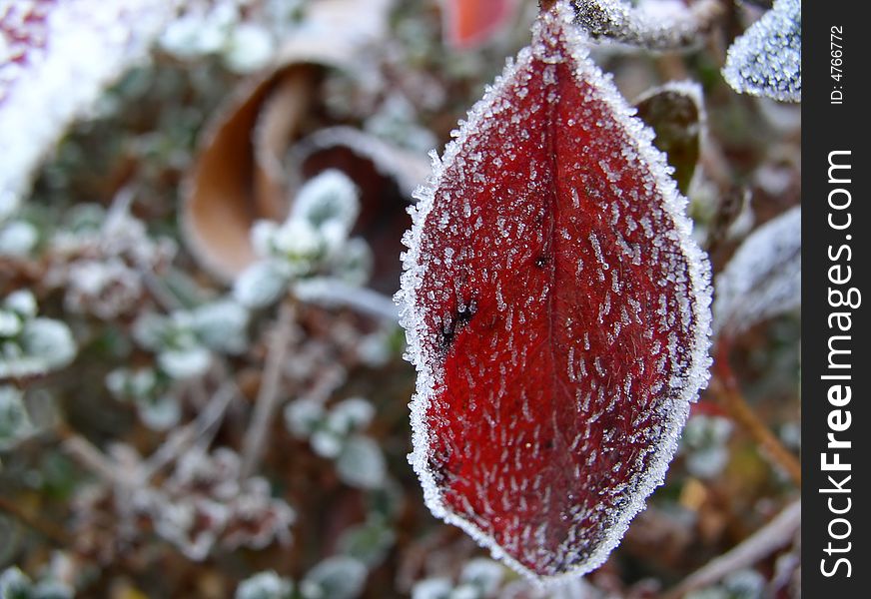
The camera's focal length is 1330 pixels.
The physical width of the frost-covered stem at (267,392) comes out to 0.2cm.
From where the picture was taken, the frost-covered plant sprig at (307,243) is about 13.4cm away.
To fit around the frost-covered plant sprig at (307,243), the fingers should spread 1.0cm.
